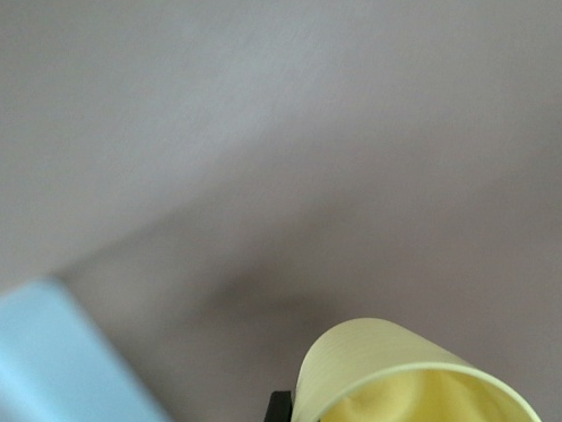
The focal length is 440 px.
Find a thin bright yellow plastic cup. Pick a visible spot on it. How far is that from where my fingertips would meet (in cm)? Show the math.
Where the fingertips would meet: at (294, 417), depth ≈ 16.4 cm
Thin bright yellow plastic cup: at (400, 415), depth ≈ 21.1 cm
Forward = object depth - fingertip depth = 21.1 - 16.4 = 4.7 cm
Right of the fingertips ≈ 4.8 cm
Down from the fingertips ≈ 1.7 cm
Distance = √(forward² + right² + down²) = √(4.7² + 4.8² + 1.7²) = 6.9 cm
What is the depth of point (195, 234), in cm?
29.0
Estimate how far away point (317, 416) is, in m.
0.123
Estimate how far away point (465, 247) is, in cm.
32.3
